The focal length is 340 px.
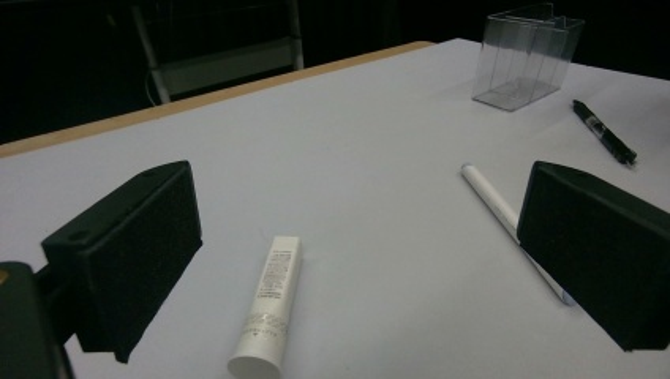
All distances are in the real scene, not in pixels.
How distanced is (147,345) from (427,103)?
0.403 m

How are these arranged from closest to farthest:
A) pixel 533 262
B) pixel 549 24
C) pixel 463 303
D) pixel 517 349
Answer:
pixel 517 349
pixel 463 303
pixel 533 262
pixel 549 24

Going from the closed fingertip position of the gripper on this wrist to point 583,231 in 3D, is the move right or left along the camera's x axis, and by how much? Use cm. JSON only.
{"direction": "right", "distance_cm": 5.0}

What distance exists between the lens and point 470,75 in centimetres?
53.7

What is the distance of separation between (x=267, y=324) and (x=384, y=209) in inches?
5.59

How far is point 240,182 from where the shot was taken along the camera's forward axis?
1.072 ft

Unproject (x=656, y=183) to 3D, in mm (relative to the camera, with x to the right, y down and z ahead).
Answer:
(278, -5, 294)

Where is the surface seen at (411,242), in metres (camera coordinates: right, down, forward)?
(0.057, 0.039, 0.254)

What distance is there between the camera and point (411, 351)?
0.186 m

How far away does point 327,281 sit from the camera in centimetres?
22.7

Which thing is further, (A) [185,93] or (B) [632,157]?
(A) [185,93]

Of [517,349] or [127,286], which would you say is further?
[517,349]

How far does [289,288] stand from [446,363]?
9.5 centimetres

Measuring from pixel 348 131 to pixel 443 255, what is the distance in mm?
205

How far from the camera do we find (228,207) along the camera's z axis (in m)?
0.296

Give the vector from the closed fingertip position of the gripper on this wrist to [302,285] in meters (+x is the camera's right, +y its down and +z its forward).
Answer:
(-0.026, 0.067, 0.118)

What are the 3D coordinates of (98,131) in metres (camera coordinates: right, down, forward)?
(-0.321, -0.079, 0.462)

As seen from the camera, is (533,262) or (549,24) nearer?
(533,262)

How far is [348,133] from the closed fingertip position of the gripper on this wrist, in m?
0.295

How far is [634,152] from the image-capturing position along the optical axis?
320 mm

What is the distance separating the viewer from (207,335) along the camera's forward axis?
0.651 feet

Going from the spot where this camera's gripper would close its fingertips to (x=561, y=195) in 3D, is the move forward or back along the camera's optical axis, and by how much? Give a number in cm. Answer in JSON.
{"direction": "back", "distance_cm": 2.7}

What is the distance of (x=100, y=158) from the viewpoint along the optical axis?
371 millimetres

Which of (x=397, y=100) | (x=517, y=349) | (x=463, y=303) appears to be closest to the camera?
(x=517, y=349)

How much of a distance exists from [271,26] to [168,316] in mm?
2202

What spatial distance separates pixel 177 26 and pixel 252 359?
2077 millimetres

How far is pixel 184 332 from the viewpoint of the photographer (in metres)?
0.200
